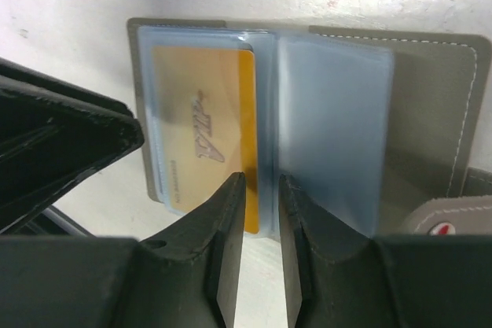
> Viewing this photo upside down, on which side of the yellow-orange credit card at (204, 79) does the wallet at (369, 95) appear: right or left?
Left
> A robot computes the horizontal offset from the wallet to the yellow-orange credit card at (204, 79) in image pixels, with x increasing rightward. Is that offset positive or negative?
Negative
